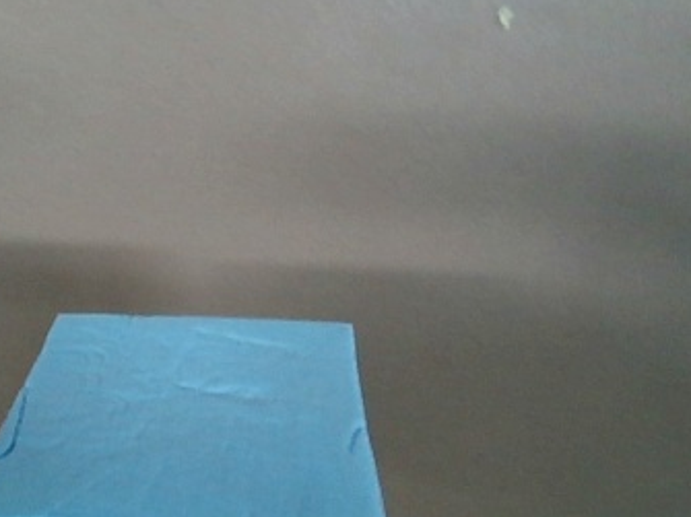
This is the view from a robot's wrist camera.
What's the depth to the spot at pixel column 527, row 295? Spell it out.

Two hundred seventy millimetres

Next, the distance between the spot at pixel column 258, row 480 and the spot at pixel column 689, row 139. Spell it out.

Two hundred five millimetres

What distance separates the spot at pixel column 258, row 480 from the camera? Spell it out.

One hundred twenty millimetres

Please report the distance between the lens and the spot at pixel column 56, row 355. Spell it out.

One hundred forty-five millimetres

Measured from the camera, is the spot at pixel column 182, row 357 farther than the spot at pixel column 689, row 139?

No

